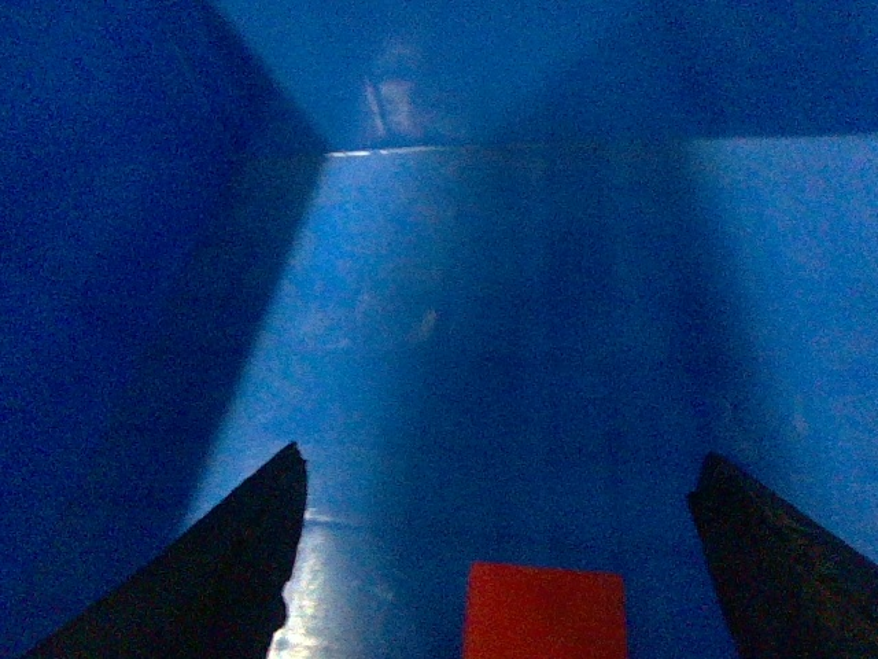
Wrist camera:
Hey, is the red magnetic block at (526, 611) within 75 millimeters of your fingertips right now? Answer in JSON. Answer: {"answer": true}
